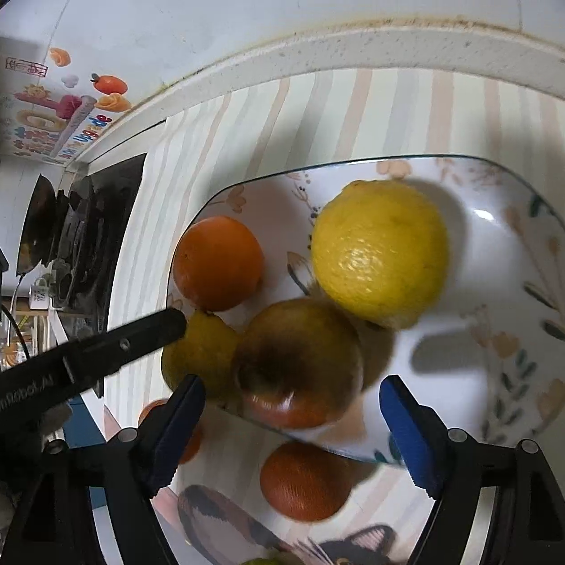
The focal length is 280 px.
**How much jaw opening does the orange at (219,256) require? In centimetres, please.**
Around 5.7 cm, I'd say.

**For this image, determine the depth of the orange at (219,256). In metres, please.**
Its depth is about 0.153 m.

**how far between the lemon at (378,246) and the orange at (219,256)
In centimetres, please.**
Straight line: 9.4 cm.

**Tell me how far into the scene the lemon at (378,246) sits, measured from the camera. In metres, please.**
About 0.091 m.

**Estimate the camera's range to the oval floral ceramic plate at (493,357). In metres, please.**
It's 0.110 m away.

